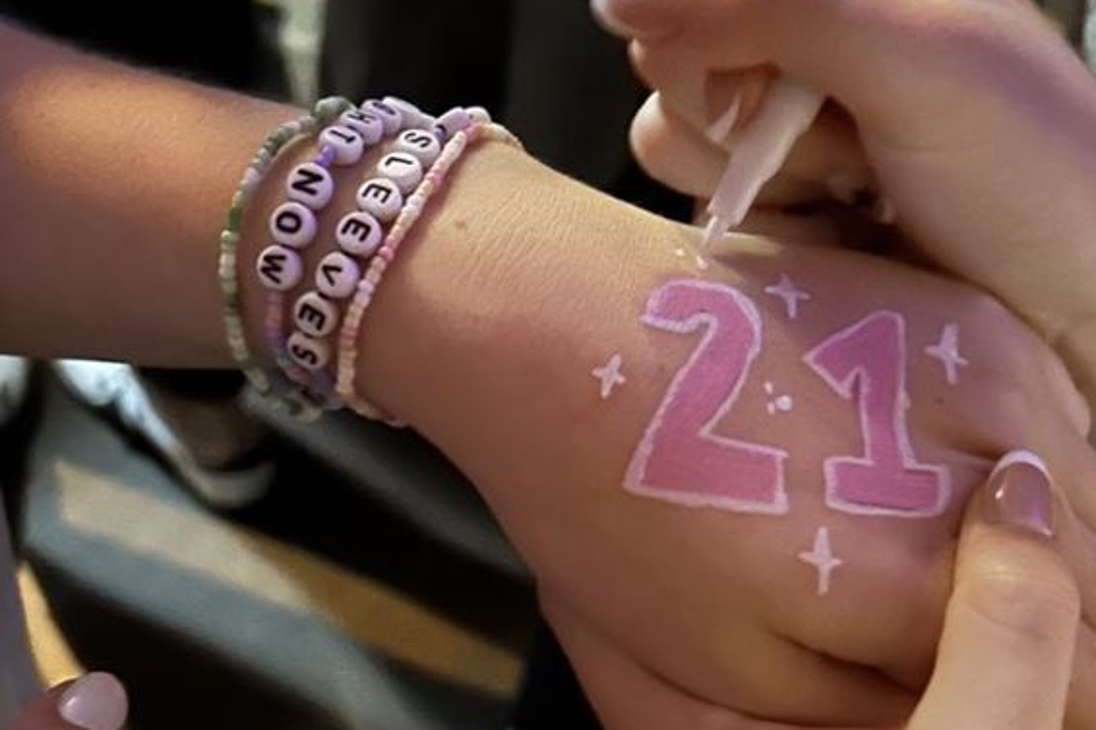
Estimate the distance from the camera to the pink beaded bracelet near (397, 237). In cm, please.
49.9

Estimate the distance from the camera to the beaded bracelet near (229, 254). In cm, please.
50.9

